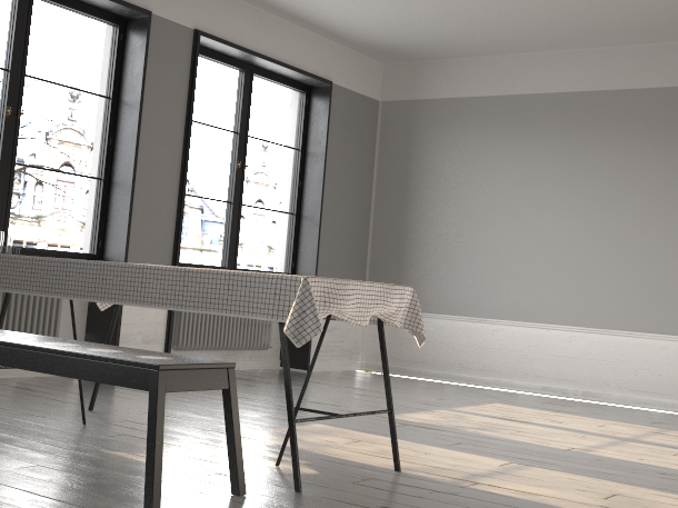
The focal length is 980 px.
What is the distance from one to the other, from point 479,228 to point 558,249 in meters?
0.78

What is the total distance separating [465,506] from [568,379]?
4.95m

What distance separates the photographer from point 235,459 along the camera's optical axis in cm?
349

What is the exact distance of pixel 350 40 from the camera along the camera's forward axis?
8.82 metres

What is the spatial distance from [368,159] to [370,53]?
39.9 inches

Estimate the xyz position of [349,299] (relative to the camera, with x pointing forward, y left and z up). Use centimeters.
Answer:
(383, -4, -18)

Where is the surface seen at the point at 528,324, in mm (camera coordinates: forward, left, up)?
(8565, -1641, -603)

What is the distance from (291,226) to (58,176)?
3830 centimetres

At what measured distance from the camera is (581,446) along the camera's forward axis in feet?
17.9

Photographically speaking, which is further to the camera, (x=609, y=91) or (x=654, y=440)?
(x=609, y=91)

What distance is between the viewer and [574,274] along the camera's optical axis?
8.40 metres

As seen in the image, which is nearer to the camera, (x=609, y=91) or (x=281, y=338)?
(x=281, y=338)

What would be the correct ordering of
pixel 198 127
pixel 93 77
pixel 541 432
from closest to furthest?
pixel 541 432 → pixel 93 77 → pixel 198 127

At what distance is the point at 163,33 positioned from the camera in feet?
23.4

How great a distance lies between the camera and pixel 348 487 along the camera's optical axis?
3.80 metres

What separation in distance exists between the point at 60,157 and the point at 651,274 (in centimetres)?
4030

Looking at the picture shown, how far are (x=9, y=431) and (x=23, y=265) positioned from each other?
75 centimetres

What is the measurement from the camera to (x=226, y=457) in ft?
13.9

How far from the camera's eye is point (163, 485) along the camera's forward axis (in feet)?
11.7

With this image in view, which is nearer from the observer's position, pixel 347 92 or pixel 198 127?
pixel 347 92

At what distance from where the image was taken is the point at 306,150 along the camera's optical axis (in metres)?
8.95

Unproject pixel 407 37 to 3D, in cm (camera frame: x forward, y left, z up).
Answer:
(856, -60, 191)

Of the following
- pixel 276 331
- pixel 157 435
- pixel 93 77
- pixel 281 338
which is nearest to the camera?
pixel 157 435
